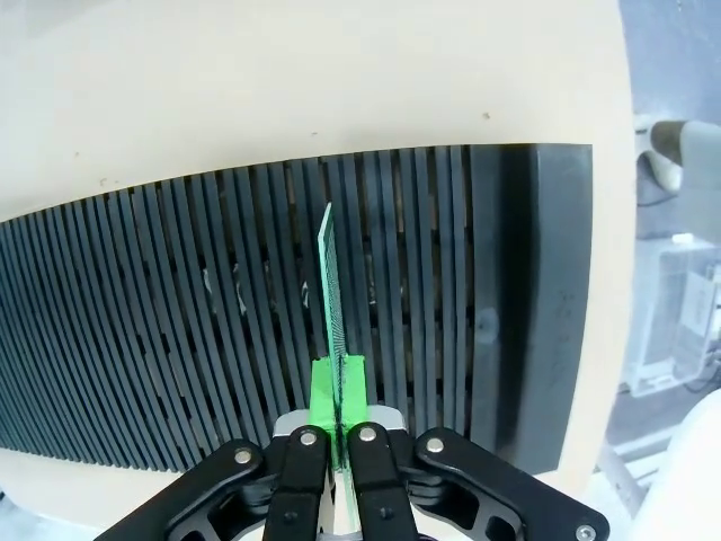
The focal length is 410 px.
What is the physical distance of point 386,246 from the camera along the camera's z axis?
184 mm

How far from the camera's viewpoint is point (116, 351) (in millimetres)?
198

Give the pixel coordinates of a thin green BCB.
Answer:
(329, 282)

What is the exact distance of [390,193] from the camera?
176 mm

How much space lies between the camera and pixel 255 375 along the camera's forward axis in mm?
205

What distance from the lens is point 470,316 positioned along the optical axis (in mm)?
194

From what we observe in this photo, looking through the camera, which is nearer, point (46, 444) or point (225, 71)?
point (225, 71)

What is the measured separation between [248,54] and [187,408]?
0.194 m

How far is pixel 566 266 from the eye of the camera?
16.3 cm

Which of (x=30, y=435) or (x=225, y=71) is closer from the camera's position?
(x=225, y=71)

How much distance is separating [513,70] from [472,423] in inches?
7.43

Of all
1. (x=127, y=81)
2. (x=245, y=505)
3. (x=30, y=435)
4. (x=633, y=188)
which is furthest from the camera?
(x=30, y=435)

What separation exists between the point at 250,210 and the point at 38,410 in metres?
0.218

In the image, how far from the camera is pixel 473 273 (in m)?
0.185

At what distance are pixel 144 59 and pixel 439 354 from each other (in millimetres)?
220

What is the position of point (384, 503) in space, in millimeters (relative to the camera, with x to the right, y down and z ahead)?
(5, 48, 78)

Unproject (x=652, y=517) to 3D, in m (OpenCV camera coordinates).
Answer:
(0.315, 0.258, 0.306)

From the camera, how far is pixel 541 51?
0.579 feet
